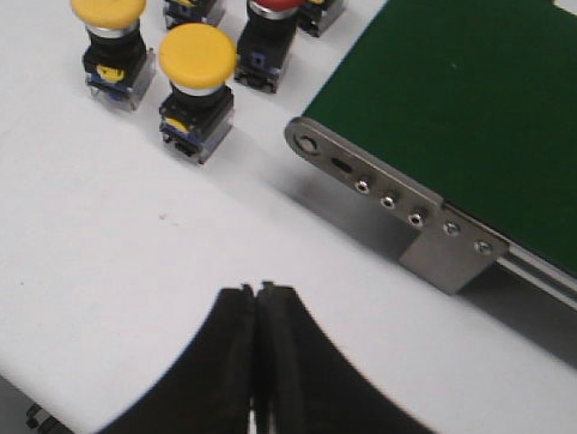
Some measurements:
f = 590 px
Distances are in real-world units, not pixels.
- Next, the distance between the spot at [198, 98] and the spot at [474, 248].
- 0.152 meters.
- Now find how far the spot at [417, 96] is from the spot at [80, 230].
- 0.190 meters.
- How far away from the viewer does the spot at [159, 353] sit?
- 0.294 meters.
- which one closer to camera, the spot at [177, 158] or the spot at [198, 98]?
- The spot at [198, 98].
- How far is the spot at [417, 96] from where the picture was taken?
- 0.297 meters.
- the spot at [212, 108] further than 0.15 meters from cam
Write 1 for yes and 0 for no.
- 1
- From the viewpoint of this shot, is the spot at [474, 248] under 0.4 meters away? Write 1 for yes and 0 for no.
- 1
